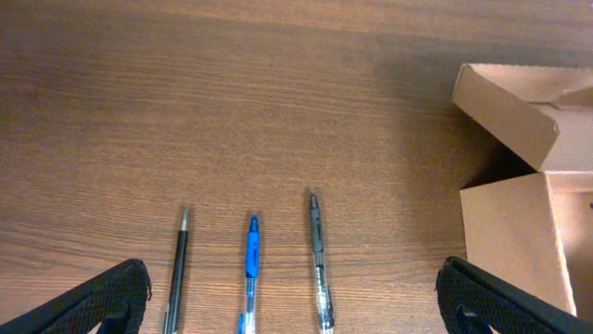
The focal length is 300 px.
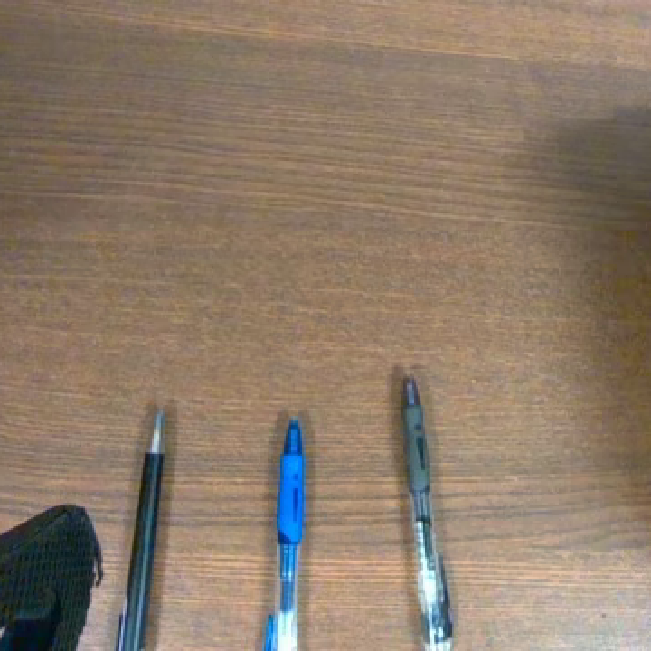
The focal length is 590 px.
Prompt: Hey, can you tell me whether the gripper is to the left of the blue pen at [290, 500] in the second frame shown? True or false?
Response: false

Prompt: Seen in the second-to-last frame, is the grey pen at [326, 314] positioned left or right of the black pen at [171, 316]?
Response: right

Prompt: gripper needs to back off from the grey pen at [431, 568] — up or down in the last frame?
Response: up

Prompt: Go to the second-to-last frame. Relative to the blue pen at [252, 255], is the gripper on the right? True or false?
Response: true

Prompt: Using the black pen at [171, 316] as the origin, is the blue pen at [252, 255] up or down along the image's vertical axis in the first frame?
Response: up

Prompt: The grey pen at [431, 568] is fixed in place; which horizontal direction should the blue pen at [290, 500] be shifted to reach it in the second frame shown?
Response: right

